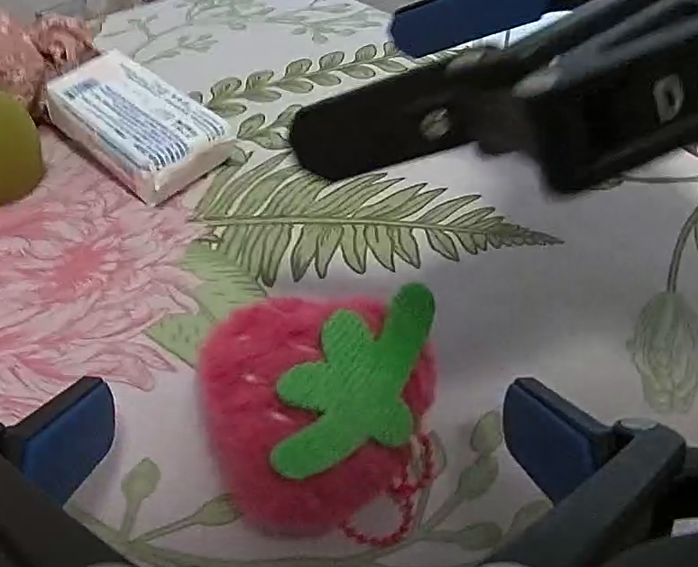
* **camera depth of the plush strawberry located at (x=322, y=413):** 5.7 inches
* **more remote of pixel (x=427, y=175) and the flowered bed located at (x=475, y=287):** pixel (x=427, y=175)
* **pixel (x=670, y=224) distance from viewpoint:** 9.9 inches
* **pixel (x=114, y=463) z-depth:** 6.6 inches
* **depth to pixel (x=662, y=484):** 3.3 inches
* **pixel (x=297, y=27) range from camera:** 14.6 inches
